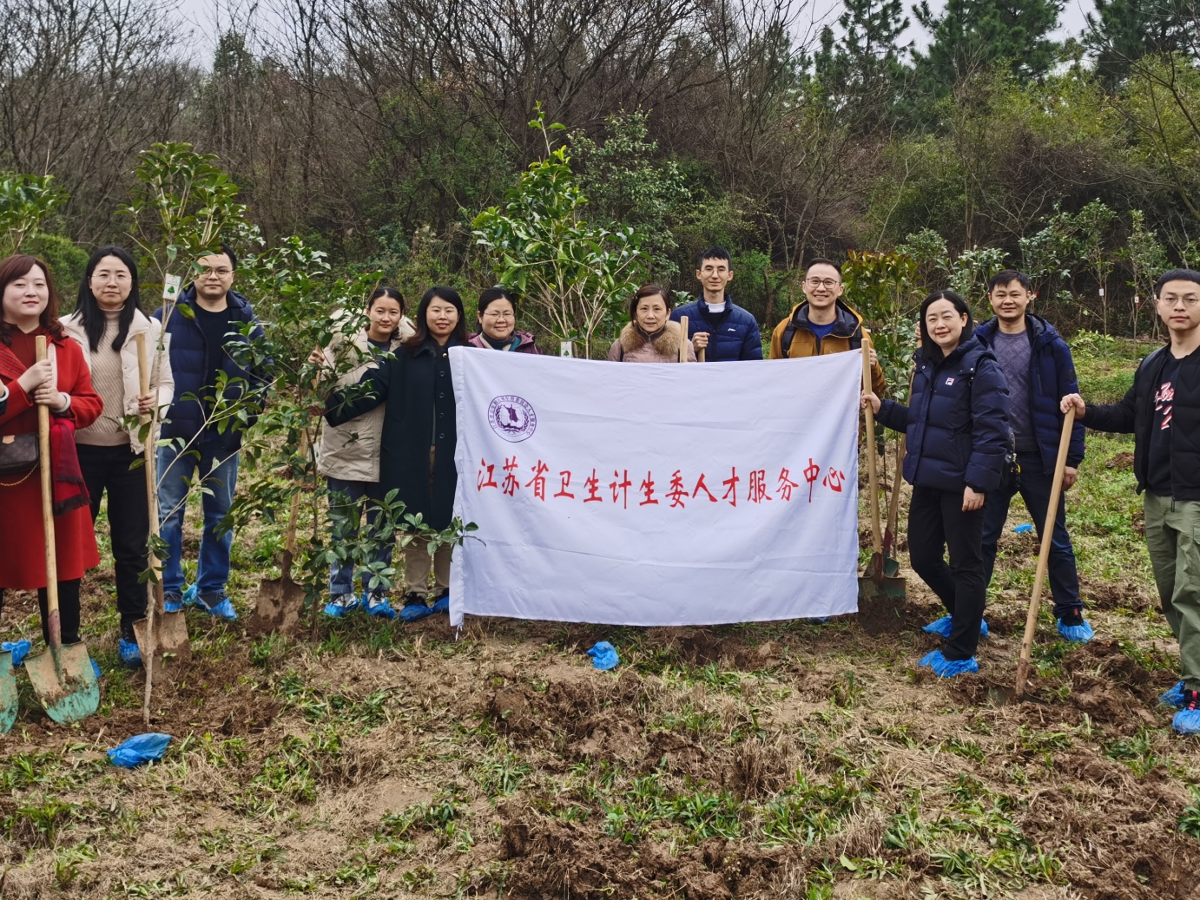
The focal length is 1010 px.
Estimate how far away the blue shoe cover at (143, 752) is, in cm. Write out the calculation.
Edge pixels: (109, 758), (171, 737)
Actual size ~ 23.7 cm
Size in pixels = sqrt((171 - 109)**2 + (758 - 737)**2) = 65 px
Distance from the camera = focal length * actual size / size in pixels = 1010 * 23.7 / 65 = 368.3 cm
